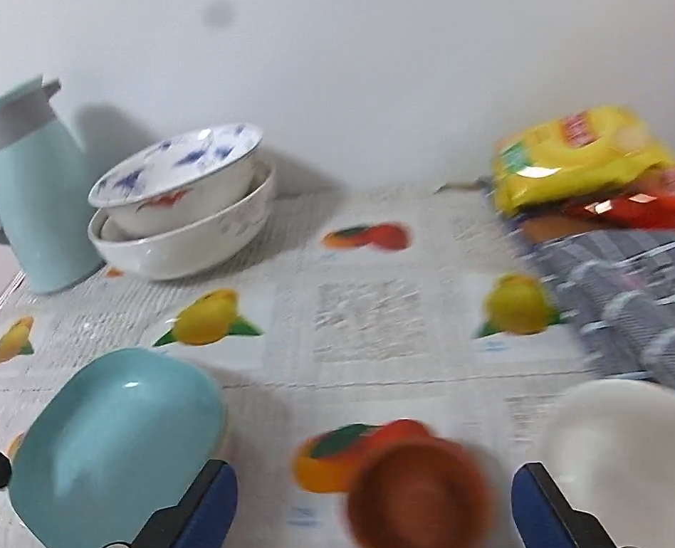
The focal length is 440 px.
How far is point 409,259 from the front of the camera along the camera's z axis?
1.264 feet

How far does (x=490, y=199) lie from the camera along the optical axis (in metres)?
0.469

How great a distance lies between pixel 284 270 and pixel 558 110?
0.384 metres

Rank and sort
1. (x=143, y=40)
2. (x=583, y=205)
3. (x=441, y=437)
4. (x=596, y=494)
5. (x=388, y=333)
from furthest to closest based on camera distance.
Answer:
(x=143, y=40) > (x=583, y=205) > (x=388, y=333) > (x=441, y=437) > (x=596, y=494)

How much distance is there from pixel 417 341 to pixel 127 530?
0.227m

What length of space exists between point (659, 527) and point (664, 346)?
0.105m

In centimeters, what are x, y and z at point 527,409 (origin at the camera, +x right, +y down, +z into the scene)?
(11.8, 8.1, 24.3)

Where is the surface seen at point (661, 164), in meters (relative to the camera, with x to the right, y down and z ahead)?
(0.293, -0.117, 0.318)

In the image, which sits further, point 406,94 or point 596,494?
point 406,94

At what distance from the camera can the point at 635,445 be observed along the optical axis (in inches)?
7.06

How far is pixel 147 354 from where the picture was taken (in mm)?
272

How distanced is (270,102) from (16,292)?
393 millimetres

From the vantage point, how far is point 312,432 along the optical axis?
25.1 centimetres

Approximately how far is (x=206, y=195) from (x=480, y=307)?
243mm

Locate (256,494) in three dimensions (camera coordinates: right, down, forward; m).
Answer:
(-0.048, 0.121, 0.221)

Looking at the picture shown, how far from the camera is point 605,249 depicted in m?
0.303

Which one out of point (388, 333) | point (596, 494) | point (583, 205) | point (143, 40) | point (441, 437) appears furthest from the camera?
point (143, 40)

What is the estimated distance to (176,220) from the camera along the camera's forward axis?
14.17 inches

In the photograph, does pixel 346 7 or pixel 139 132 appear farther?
pixel 139 132

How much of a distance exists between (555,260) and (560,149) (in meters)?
0.144

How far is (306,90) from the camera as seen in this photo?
1.550 ft

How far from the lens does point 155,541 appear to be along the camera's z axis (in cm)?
6.9

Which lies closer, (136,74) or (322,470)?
(322,470)
